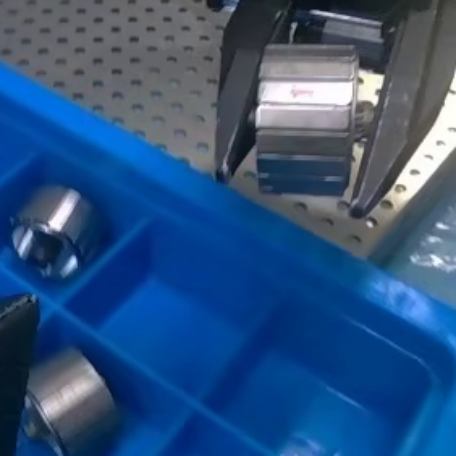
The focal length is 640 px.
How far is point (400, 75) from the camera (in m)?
0.15
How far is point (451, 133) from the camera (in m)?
0.33
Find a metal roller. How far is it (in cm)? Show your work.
Position in the image: (71, 416)
Endpoints: (43, 363), (89, 455)
Size in the image = sqrt((89 - 43)**2 + (455 - 363)**2) = 103 px
True size ~ 3.3 cm
Distance from the camera = focal length * true size / size in the image = 640 * 3.3 / 103 = 20.5 cm
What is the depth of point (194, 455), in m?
0.20
